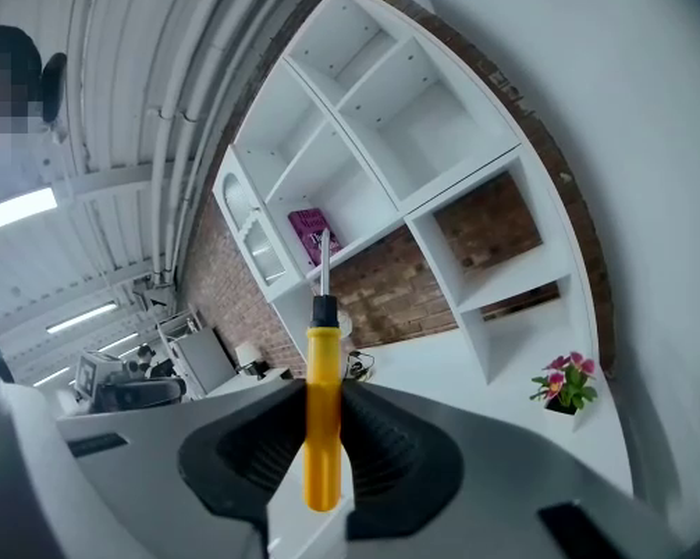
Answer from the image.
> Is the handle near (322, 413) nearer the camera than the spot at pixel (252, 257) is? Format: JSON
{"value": true}
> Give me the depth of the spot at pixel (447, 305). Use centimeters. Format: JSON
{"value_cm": 81.9}
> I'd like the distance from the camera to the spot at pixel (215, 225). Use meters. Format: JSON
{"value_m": 1.644}
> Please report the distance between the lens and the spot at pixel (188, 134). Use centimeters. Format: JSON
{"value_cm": 99.4}
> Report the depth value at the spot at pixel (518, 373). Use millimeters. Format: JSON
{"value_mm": 459}
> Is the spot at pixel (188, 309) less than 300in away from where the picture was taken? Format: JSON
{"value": true}
